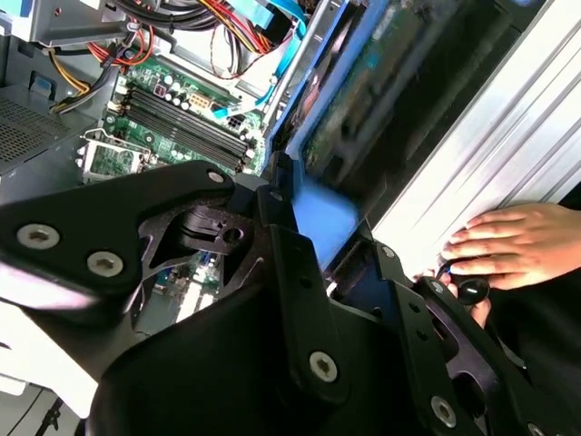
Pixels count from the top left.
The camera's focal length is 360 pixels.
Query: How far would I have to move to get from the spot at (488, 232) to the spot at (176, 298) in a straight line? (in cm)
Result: 39.2 cm
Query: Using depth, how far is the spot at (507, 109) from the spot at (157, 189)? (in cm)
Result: 41.6 cm
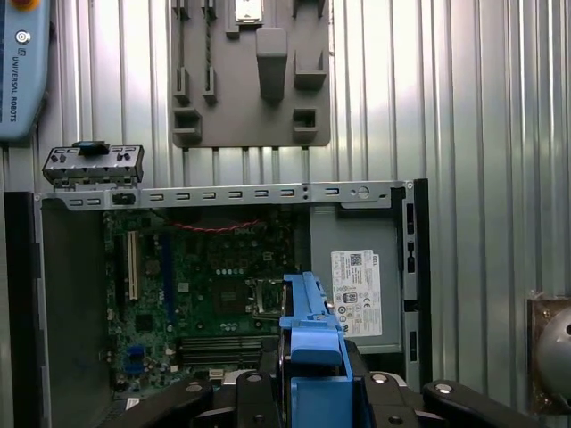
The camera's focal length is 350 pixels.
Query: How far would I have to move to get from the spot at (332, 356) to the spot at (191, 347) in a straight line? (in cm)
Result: 37.5 cm
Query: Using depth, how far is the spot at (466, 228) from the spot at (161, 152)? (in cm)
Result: 42.4 cm
